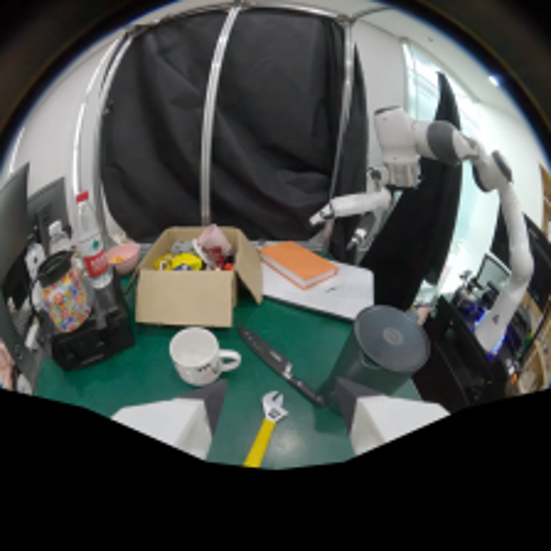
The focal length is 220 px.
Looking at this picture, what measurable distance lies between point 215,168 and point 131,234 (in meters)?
0.47

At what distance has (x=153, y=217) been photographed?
757 millimetres

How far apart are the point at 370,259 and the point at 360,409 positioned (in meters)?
1.14

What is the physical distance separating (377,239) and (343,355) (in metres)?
0.93

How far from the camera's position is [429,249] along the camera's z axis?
35.85 inches

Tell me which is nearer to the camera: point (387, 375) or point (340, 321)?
point (387, 375)

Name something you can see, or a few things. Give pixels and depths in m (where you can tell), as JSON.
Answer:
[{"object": "white mug", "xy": [200, 355], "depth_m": 0.401}, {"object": "open cardboard box", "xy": [195, 281], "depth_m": 0.464}, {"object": "orange book", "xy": [298, 264], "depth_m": 0.690}, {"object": "black curtain", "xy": [247, 111], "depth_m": 0.600}, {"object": "green table", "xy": [308, 345], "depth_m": 0.475}, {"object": "red cap", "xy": [82, 198]}]

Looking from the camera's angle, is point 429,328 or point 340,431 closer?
point 340,431

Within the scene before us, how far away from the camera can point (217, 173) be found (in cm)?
68.2

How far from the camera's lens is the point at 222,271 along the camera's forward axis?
0.48 meters

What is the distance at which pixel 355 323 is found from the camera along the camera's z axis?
0.926ft

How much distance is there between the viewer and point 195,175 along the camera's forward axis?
672 mm

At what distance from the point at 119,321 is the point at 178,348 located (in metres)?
0.15

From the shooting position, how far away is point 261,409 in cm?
33.7

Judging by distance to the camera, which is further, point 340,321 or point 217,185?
point 217,185

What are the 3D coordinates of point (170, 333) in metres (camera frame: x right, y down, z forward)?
(-0.251, 0.135, 0.461)

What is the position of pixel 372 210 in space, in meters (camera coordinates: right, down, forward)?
(0.213, -0.147, 0.423)

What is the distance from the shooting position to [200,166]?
0.65 m
